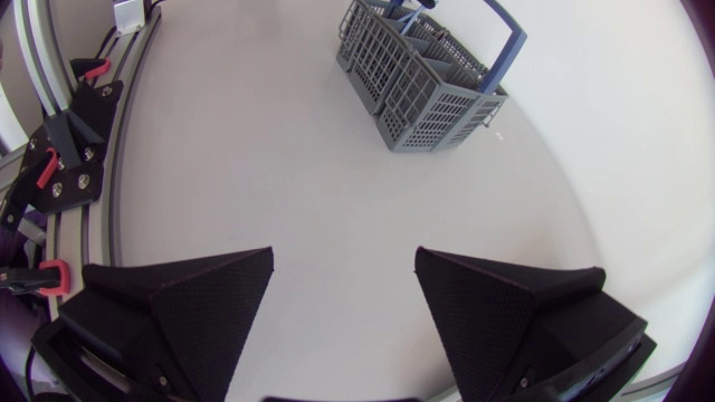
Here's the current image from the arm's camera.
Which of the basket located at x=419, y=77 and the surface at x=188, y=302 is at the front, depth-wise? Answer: The surface at x=188, y=302
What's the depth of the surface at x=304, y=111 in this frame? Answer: Approximately 30.2 centimetres
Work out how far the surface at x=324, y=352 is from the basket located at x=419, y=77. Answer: Approximately 26.9 centimetres
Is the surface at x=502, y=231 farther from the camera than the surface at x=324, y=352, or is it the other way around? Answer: The surface at x=502, y=231
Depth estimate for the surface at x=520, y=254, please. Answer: Approximately 30.3 centimetres
